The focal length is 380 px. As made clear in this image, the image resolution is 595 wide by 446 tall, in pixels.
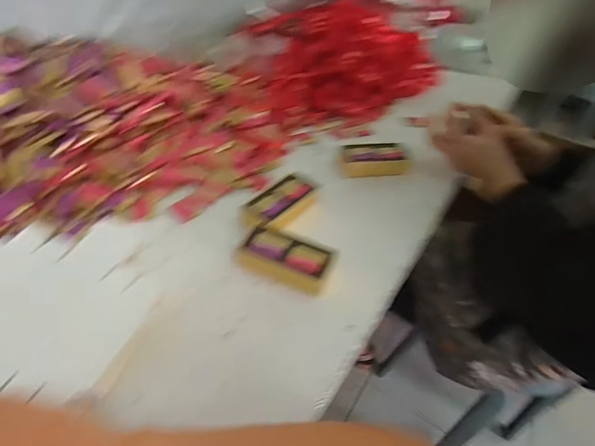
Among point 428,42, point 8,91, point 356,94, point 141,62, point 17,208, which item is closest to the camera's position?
point 17,208

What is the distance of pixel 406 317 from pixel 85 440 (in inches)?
26.14

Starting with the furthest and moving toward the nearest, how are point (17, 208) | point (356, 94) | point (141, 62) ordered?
1. point (356, 94)
2. point (141, 62)
3. point (17, 208)

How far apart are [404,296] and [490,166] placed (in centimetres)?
31.2

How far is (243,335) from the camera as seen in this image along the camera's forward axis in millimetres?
419

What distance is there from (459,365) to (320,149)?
0.481m

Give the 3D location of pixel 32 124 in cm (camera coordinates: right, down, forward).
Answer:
(-36.8, -13.7, 52.7)

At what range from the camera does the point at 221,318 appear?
42.6 centimetres

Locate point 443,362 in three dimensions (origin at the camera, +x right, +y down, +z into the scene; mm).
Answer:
(290, 277, 754)

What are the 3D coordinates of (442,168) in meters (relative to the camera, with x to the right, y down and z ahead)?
(0.240, -0.090, 0.630)

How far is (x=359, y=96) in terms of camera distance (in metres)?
0.802

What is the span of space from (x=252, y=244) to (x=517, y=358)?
1.585 ft

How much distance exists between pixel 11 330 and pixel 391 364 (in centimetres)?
103.6

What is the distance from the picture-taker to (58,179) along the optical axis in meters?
0.520

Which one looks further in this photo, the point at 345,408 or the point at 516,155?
the point at 345,408

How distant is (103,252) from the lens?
1.418 ft

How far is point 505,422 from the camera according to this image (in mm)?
1052

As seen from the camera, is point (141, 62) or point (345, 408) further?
point (345, 408)

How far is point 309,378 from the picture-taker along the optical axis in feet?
1.300

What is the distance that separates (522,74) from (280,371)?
95.64 inches

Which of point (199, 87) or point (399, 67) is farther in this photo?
point (399, 67)

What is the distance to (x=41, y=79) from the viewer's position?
1.812 ft

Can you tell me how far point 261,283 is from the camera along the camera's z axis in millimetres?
445
